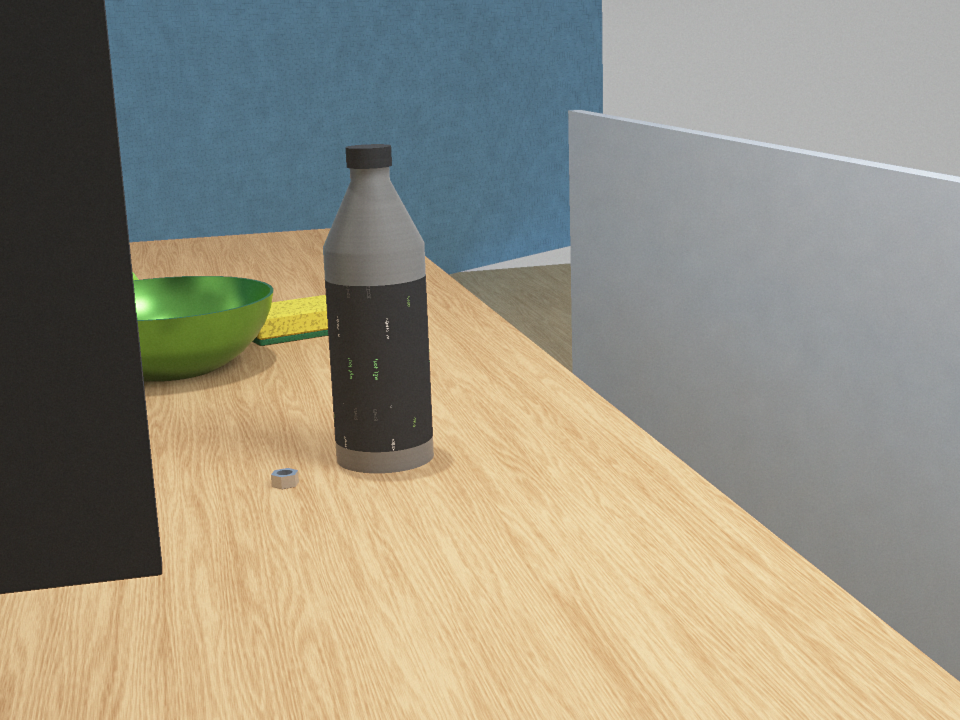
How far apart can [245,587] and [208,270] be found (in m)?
0.98

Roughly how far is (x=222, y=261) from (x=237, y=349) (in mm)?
597

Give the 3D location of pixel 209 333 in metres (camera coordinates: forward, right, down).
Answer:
(1.079, -0.224, -0.022)

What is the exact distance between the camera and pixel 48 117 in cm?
47.5

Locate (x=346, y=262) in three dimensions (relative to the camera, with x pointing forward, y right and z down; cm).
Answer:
(84.1, -8.6, -6.3)

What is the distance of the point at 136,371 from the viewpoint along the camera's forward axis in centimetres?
50.5

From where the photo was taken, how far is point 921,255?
1101 mm

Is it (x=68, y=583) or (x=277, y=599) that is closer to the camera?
(x=68, y=583)

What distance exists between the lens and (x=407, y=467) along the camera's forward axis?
2.878 ft

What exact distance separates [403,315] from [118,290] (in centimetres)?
36.7

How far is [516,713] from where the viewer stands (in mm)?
565

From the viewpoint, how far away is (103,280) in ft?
1.62

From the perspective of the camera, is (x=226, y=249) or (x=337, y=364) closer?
(x=337, y=364)

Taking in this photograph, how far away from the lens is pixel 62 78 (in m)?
0.47

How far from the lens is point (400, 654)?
2.040 feet

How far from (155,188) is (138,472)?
4171 mm

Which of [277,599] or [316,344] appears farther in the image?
[316,344]

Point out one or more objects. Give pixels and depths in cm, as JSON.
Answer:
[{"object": "nut", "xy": [284, 478], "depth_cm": 84.8}]
